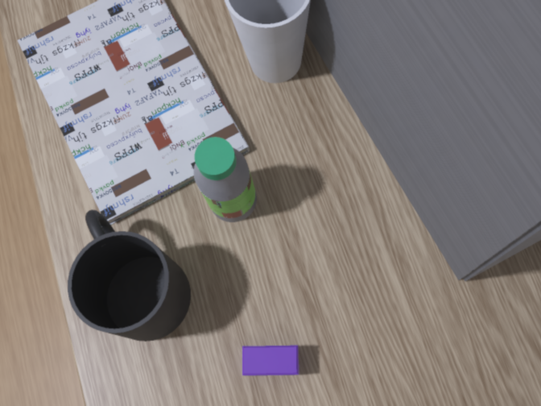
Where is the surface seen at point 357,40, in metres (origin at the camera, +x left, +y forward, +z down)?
(-0.068, 0.485, -0.126)

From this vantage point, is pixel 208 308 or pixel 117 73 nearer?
pixel 208 308

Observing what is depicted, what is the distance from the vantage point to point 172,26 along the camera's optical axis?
614mm

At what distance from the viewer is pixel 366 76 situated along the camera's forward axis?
0.51 meters

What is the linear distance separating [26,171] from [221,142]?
1126mm

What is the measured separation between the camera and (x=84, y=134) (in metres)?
0.59

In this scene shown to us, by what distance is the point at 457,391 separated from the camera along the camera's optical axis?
51.5 centimetres

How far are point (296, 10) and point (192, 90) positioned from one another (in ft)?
0.40

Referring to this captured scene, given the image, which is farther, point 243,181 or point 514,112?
point 243,181

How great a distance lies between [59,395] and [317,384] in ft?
3.14

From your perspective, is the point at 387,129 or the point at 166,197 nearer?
the point at 387,129

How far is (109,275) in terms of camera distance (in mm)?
545

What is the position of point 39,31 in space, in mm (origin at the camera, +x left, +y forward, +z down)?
(228, 622, -169)

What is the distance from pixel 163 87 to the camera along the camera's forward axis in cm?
59.6

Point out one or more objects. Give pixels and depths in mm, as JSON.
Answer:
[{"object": "bottle", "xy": [225, 180], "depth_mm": 478}, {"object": "book", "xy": [128, 100], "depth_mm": 595}, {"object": "block", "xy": [270, 360], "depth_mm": 503}, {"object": "mug", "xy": [126, 284], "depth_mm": 554}]

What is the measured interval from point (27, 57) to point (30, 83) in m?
0.03

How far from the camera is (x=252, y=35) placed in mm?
510

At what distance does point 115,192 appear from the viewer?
56.9 centimetres
